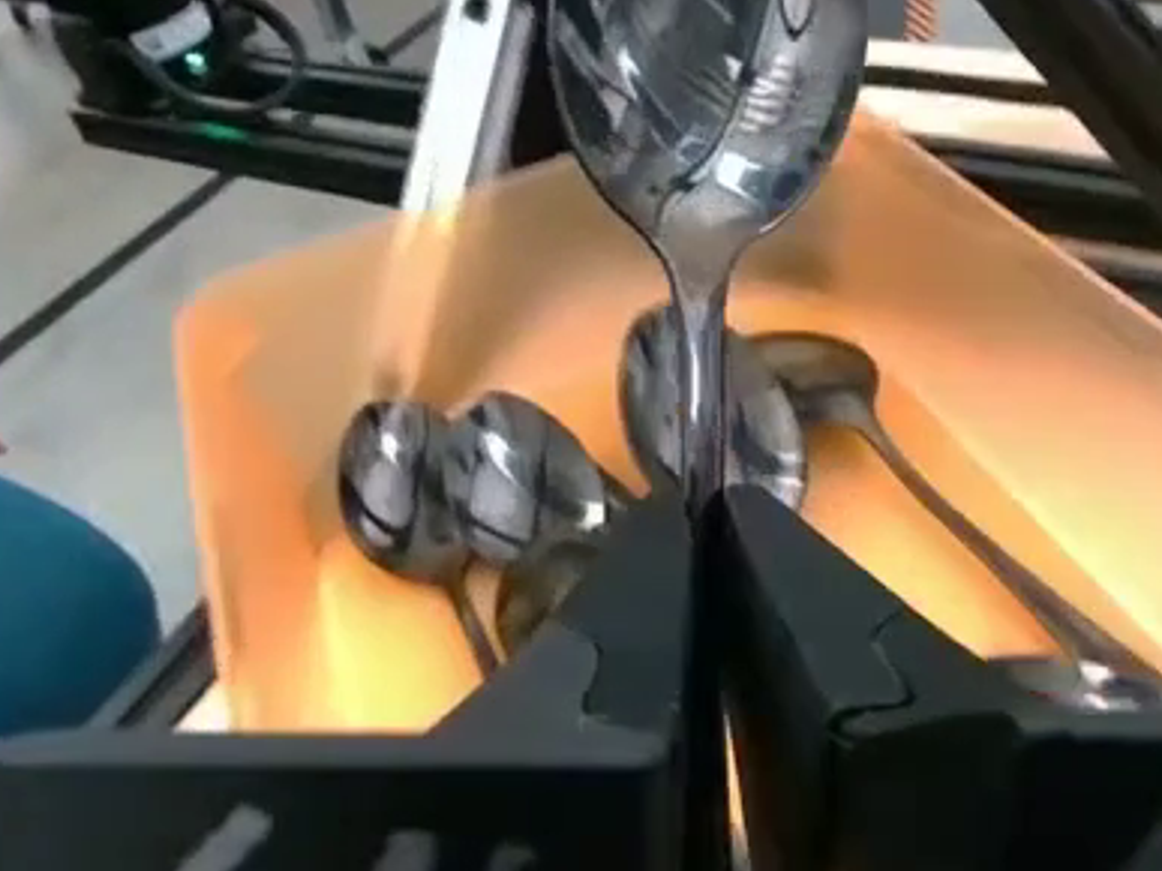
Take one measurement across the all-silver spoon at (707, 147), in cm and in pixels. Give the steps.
Physical size ≈ 2.9 cm
Opposite edges: (574, 147), (836, 147)
Size in pixels = 836 - 574 = 262 px
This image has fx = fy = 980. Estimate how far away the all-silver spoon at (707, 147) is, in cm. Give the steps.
Depth = focal length * physical size / size in pixels = 980 * 2.9 / 262 = 10.8 cm
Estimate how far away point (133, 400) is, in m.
1.504
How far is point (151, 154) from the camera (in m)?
0.453
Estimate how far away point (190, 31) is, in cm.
44.2
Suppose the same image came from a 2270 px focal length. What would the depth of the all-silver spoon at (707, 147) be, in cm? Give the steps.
Depth = focal length * physical size / size in pixels = 2270 * 2.9 / 262 = 25.1 cm
